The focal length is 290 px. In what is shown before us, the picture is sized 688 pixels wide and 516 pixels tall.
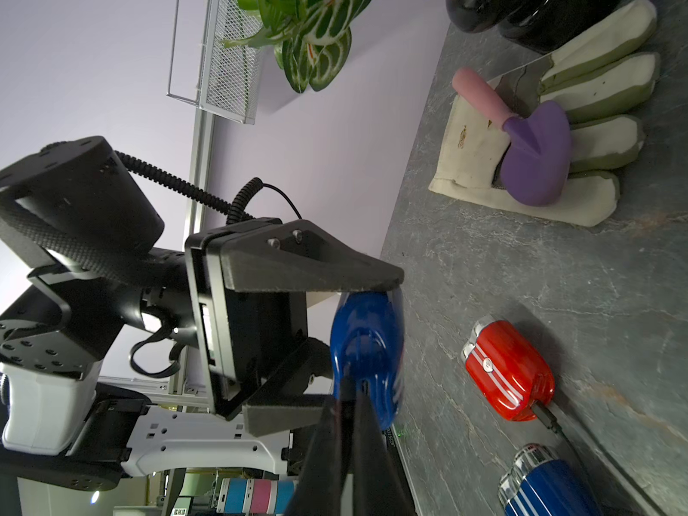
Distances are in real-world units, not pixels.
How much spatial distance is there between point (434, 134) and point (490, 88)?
17.0 cm

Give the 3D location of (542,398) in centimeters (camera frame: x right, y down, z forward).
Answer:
(14.0, 9.2, 20.7)

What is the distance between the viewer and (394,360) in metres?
0.122

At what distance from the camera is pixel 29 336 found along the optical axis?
17.0cm

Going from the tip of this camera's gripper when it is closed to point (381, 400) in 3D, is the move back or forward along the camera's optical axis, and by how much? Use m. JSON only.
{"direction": "forward", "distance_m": 0.026}

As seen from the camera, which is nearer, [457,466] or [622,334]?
[622,334]

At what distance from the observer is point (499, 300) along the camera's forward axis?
0.905 ft

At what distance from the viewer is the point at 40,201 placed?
0.132 m

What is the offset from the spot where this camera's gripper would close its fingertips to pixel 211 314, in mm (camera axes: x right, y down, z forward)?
(-66, -22, 47)

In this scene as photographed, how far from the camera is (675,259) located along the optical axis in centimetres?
15.9

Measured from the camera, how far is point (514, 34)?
24.6cm

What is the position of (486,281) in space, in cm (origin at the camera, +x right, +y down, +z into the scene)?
(14.5, 2.2, 29.5)

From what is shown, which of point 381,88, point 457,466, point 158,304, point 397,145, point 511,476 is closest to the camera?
point 158,304

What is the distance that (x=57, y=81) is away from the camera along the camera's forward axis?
48.1 centimetres

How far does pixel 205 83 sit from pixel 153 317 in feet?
1.143

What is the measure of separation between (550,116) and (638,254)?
0.391 feet

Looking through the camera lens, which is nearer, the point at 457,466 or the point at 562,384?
the point at 562,384

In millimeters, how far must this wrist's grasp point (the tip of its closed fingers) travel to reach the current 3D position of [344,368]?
27

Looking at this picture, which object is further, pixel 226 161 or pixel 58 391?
pixel 226 161

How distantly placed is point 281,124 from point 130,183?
421 millimetres

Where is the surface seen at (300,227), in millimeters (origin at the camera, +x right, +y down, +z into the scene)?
(-24, -16, 159)

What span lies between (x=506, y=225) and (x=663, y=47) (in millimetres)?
147

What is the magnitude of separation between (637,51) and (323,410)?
11.38 inches

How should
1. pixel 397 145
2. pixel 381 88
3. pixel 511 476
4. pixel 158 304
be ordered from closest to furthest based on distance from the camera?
pixel 158 304 → pixel 511 476 → pixel 381 88 → pixel 397 145

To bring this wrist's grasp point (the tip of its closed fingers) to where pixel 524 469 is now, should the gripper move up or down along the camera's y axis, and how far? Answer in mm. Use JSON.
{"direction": "down", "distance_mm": 80}

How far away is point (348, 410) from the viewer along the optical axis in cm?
9.0

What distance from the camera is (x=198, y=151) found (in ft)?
1.723
